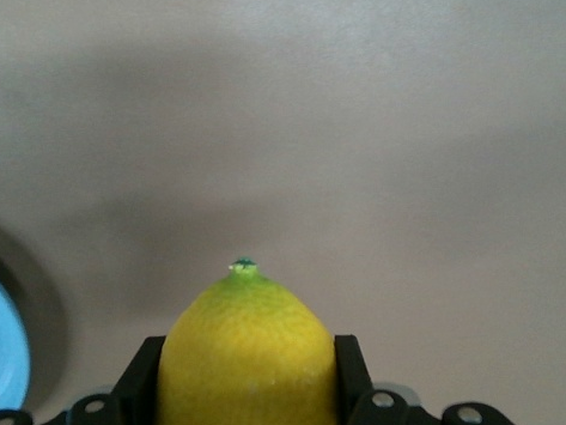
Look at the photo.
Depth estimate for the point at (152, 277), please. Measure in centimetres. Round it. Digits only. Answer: 32
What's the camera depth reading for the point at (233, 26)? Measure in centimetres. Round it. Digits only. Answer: 27
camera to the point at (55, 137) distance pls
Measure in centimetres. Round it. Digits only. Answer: 29
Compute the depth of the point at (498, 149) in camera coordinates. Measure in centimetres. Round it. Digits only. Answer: 31
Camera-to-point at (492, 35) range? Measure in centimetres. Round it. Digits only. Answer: 28
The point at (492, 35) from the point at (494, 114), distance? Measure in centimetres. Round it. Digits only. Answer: 5
